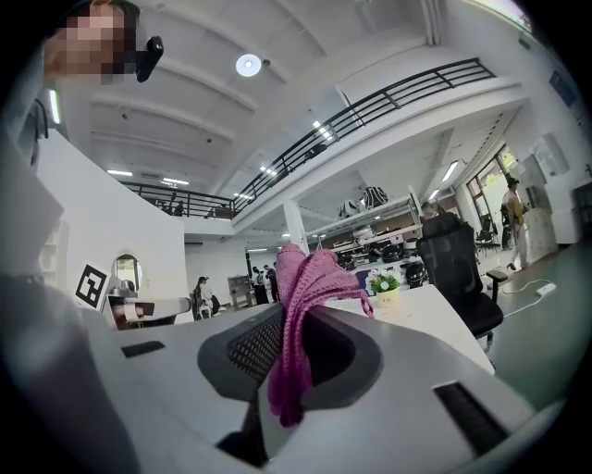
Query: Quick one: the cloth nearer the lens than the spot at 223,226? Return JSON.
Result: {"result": true}
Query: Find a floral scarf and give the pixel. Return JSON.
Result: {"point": null}
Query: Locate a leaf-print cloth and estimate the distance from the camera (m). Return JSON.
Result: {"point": null, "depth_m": null}
